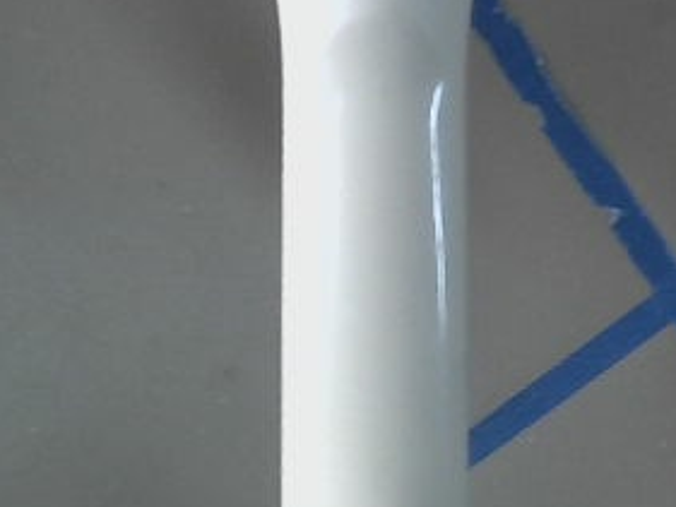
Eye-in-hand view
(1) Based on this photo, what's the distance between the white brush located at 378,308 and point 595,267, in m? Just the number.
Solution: 0.170
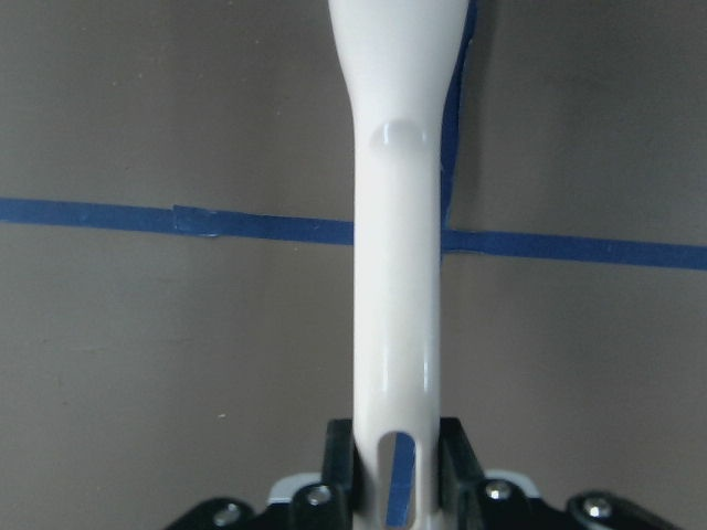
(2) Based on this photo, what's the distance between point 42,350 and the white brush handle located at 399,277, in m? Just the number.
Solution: 0.171
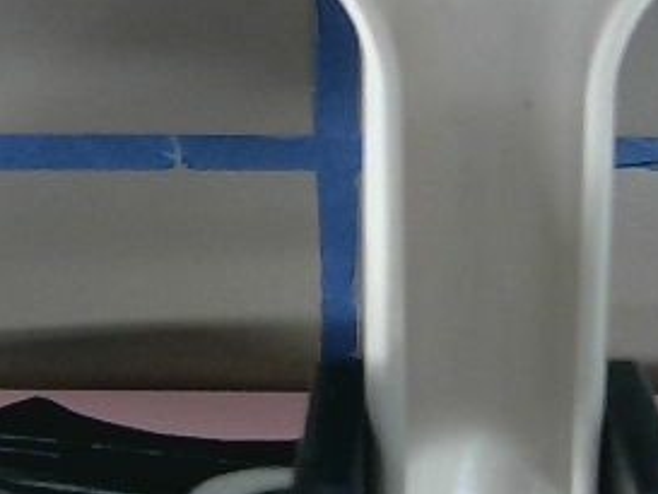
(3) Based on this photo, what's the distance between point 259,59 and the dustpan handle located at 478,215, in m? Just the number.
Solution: 0.127
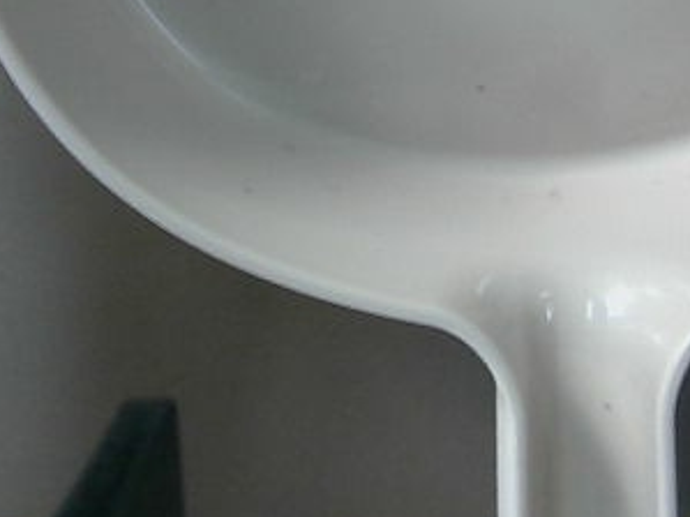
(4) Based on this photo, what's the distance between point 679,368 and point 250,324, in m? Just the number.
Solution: 0.093
